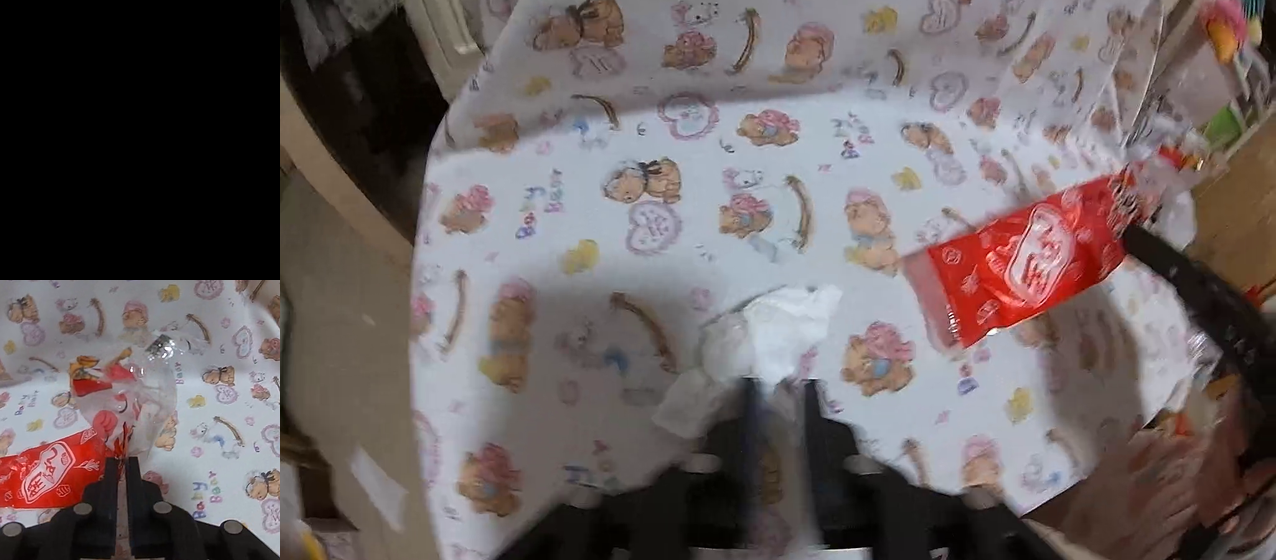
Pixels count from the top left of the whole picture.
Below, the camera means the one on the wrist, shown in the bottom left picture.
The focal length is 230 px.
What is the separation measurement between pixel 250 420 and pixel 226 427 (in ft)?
0.089

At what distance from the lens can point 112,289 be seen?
16.6 cm

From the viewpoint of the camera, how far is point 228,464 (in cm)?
17.9

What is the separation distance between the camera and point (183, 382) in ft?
0.787

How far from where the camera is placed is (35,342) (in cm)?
19.9

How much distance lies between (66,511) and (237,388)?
21.3 centimetres

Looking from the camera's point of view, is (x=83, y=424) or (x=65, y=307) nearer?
(x=65, y=307)

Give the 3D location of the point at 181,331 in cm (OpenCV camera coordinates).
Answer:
(3.9, -8.1, 19.8)

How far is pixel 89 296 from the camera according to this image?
0.169 m

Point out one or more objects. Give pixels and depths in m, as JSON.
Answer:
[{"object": "red snack wrapper", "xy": [48, 476], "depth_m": 0.150}]

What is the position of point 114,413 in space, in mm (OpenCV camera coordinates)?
(-12, -3, 111)

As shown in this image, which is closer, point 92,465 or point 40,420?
point 92,465

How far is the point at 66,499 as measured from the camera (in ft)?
0.465

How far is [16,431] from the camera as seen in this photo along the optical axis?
218 millimetres

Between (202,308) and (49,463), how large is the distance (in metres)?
0.177

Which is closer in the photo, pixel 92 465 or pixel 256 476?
pixel 92 465

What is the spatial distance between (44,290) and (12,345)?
72 mm

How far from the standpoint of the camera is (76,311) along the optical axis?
178 mm
